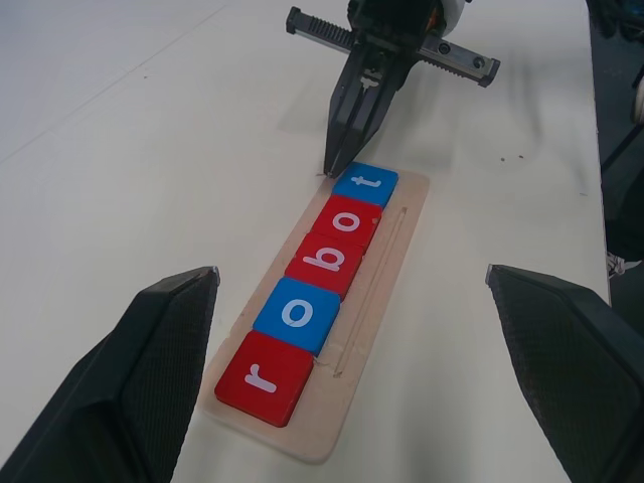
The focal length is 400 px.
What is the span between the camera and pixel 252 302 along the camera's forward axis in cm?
18.7

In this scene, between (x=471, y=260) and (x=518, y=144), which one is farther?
(x=518, y=144)

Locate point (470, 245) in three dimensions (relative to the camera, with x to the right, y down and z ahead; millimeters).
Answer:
(78, 1, 208)

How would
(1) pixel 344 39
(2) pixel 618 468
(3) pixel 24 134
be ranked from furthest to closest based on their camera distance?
(3) pixel 24 134 → (1) pixel 344 39 → (2) pixel 618 468

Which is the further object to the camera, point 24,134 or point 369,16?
point 24,134

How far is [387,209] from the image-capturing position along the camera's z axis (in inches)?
8.72

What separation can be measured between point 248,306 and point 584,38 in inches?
14.78

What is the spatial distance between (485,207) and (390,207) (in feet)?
0.180

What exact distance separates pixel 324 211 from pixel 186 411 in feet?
0.487

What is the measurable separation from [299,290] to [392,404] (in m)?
0.063

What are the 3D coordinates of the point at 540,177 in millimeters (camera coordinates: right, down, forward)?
(134, -40, 240)

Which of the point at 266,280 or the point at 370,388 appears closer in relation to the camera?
the point at 370,388

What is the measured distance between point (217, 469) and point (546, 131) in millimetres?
279

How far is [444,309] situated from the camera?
0.185 metres

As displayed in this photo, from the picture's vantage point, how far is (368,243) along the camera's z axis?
20.4 cm

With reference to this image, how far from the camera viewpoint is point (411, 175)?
239 mm

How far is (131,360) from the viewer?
6.3 cm

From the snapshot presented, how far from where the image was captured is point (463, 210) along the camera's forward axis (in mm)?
224

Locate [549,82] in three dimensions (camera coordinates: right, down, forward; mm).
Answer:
(179, -126, 306)

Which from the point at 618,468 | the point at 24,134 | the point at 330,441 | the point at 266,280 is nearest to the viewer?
the point at 618,468

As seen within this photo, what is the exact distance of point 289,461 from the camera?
14.6 cm

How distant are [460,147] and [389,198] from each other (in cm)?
7.2

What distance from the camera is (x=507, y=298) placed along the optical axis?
0.095m
